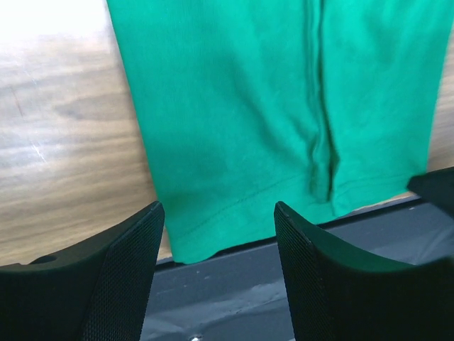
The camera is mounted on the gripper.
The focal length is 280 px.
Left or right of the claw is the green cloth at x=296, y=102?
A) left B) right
B
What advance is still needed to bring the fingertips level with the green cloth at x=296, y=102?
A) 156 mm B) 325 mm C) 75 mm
C
